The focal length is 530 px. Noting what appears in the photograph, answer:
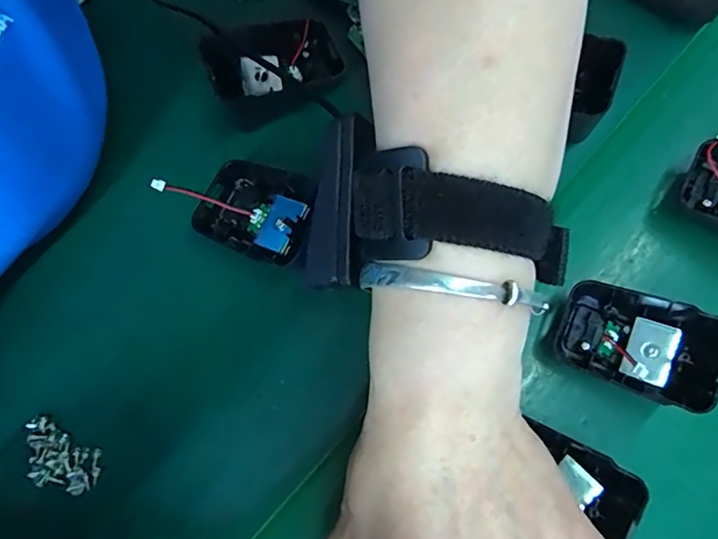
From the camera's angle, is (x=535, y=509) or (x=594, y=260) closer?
(x=535, y=509)

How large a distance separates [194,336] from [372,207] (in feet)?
0.532

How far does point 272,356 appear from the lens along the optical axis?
0.278 metres

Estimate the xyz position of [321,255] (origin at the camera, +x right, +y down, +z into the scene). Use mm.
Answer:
(-15, -6, 215)

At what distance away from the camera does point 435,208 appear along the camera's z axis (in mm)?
158

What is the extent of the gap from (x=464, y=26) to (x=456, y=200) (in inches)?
1.96

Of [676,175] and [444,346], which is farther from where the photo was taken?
[676,175]

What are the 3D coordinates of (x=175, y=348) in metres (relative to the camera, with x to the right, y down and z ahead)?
(-0.097, 0.042, 0.289)

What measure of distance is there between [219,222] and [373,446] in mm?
142

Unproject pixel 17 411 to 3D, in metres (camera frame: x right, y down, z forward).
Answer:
(-0.168, 0.070, 0.274)

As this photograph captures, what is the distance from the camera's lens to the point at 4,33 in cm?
20.5

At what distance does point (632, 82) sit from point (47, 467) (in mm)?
363

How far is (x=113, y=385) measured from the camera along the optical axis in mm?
283

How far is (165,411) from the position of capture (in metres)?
0.278

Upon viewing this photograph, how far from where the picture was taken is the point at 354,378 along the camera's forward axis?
259mm

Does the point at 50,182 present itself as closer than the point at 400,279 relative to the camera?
No

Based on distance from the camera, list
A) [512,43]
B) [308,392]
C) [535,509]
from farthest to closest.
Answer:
[308,392] > [535,509] > [512,43]

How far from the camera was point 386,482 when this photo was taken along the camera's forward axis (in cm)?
17.3

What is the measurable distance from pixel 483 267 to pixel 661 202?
0.566 feet

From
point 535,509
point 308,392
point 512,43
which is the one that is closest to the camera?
point 512,43

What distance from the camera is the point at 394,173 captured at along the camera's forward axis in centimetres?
16.4

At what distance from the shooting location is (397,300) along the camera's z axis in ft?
0.553
